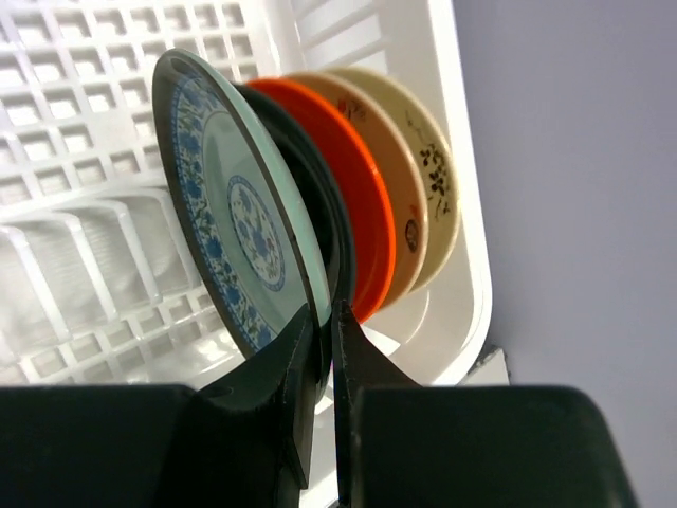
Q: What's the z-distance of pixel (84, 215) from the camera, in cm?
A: It's 24.8 cm away.
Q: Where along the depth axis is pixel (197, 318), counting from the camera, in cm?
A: It's about 29.7 cm away.
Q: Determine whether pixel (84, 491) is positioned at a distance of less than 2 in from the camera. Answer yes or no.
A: yes
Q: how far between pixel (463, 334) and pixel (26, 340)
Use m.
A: Around 0.258 m.
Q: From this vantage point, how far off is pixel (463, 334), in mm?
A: 259 mm, roughly.
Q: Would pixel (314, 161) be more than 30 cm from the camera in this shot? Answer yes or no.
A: no
